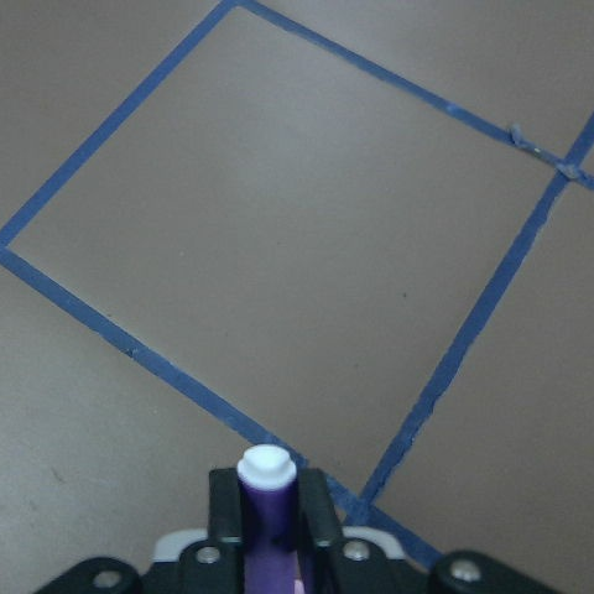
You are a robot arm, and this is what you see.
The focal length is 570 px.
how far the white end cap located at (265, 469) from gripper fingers 25 mm
